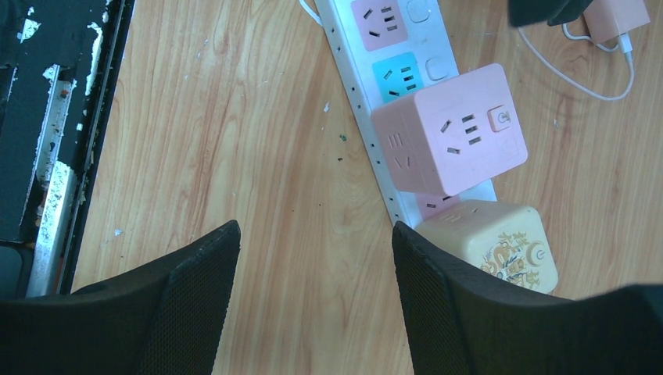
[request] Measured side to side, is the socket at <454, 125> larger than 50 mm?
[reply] yes
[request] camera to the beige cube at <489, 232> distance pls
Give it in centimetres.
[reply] 18.6 cm
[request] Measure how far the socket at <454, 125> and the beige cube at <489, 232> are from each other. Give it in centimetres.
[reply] 6.3 cm
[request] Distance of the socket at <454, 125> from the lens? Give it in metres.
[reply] 0.177 m
